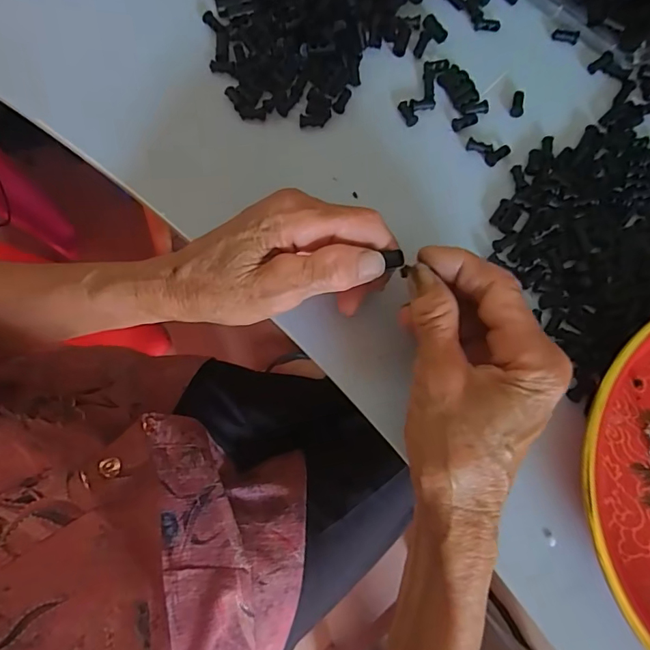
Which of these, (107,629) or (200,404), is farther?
(200,404)

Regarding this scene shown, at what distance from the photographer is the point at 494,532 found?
19.9cm

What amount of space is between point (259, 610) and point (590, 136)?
1.369ft

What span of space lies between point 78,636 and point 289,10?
35.4 cm

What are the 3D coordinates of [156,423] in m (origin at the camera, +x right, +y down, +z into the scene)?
(-0.136, 0.080, 0.380)

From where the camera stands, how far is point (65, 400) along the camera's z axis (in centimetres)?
35.2

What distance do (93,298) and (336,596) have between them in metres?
0.350

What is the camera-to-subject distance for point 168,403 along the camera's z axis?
1.311ft

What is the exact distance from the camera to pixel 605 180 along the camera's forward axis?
11.43 inches

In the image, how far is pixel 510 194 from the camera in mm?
293

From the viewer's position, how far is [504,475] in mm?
198

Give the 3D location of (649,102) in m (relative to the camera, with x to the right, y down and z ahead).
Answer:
(0.209, -0.144, 0.303)

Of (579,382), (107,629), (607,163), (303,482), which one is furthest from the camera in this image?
(303,482)

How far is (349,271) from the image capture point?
228 millimetres

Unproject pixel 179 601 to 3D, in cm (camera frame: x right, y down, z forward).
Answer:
(-10.6, 20.2, 34.3)

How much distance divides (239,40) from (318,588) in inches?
17.52

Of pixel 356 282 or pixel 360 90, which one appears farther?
pixel 360 90

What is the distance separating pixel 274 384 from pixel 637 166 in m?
0.351

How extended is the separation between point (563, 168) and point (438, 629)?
0.869 ft

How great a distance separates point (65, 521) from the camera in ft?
0.706

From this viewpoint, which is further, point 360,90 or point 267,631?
point 267,631

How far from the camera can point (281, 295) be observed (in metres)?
0.223

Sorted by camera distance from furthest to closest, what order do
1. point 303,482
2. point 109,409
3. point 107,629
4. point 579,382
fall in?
point 303,482 → point 109,409 → point 579,382 → point 107,629
